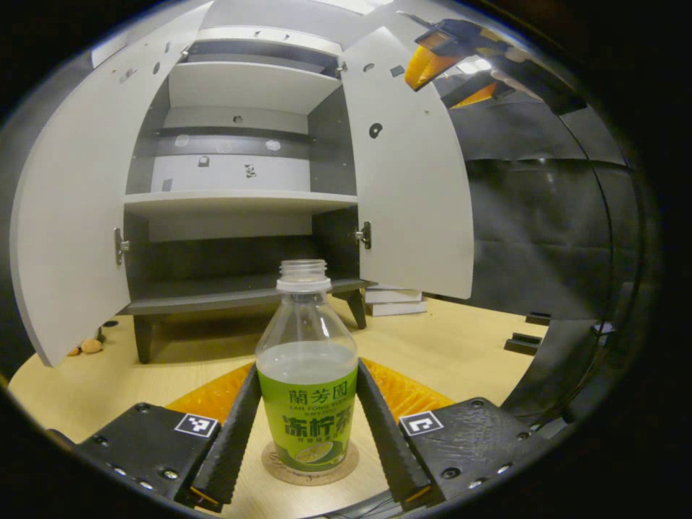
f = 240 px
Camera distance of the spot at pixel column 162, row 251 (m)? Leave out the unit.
0.447

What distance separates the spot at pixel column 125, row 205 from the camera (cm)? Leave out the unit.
22.9

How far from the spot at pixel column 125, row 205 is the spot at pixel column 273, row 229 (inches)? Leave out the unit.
16.3

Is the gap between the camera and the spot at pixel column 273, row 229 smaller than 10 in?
nope

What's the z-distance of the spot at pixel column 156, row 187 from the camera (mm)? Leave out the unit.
413

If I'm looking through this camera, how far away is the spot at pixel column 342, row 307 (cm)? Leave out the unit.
65.8

